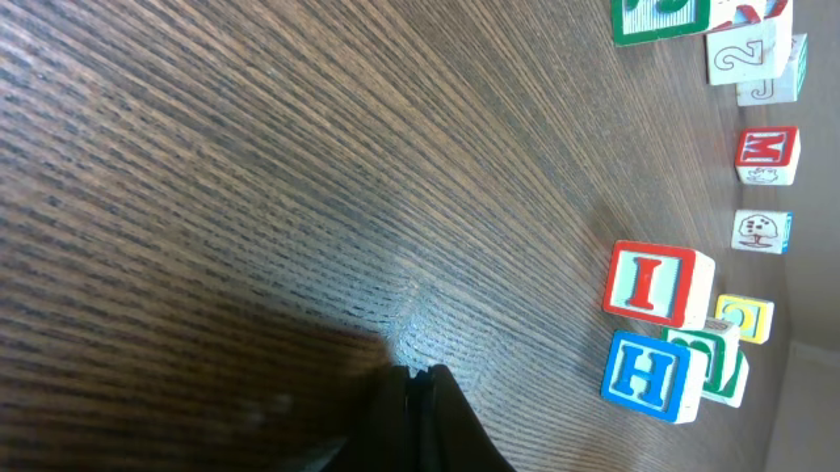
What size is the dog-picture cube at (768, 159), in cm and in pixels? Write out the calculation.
Physical size ≈ 3.6 cm
Edges: (768, 127), (768, 184)
Apparent size = 184 - 127 = 57 px
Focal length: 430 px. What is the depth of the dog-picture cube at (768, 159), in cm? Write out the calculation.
Depth = focal length * physical size / apparent size = 430 * 3.6 / 57 = 27.2 cm
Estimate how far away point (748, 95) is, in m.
0.263
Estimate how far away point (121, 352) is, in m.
0.061
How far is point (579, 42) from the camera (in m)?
0.134
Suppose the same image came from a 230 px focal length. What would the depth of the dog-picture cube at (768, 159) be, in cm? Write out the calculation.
Depth = focal length * physical size / apparent size = 230 * 3.6 / 57 = 14.5 cm
